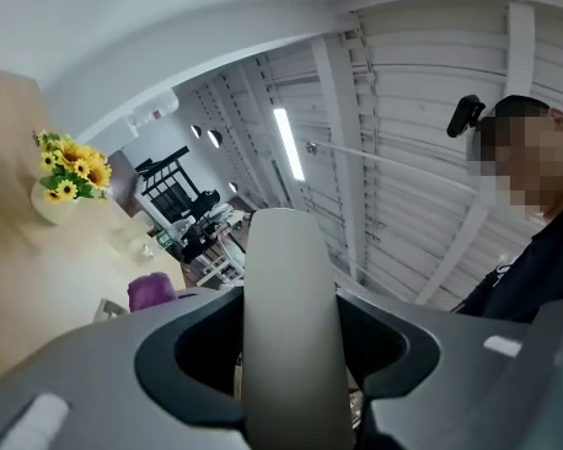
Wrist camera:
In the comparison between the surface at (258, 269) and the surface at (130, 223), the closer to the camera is the surface at (258, 269).
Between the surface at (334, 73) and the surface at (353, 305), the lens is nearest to the surface at (353, 305).
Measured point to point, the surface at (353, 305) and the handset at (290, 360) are 3.6 centimeters apart.
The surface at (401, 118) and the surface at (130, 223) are 229.8 centimeters apart.
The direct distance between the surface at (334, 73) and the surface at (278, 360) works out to 213.5 centimeters.
